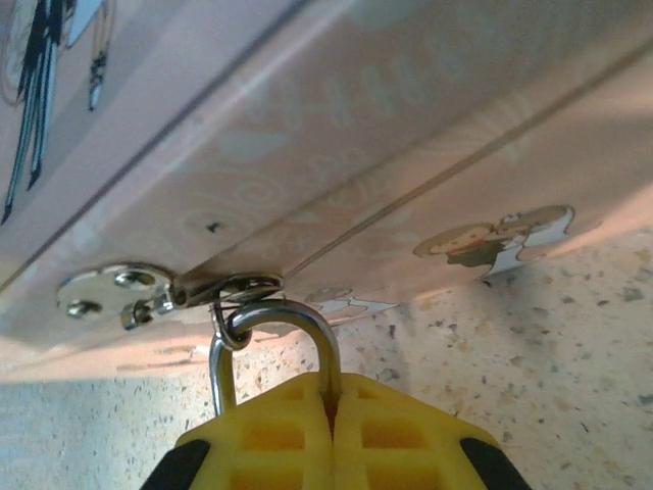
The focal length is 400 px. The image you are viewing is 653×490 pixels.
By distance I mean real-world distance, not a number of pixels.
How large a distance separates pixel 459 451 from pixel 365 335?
59mm

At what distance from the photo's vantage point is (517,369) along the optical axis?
90mm

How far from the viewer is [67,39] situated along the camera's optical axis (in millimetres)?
69

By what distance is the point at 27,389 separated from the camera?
0.298m

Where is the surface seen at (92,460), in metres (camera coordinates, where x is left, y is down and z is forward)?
(0.125, 0.112, 0.209)

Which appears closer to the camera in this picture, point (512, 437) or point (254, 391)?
point (512, 437)

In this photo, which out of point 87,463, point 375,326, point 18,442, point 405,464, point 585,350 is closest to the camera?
point 405,464

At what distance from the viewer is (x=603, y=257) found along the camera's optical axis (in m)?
0.084

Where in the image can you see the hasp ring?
(220, 290)

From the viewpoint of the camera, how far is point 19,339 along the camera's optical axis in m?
0.078

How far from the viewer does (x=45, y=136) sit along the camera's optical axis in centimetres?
6.7

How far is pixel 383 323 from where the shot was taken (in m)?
0.115

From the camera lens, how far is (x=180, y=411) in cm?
16.8

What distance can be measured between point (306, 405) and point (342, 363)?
46mm

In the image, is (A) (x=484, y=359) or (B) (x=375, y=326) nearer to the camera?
(A) (x=484, y=359)

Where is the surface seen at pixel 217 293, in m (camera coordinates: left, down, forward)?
(0.020, 0.008, 0.074)

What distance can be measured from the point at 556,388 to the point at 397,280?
4.1cm

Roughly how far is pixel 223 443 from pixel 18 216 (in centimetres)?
5.1
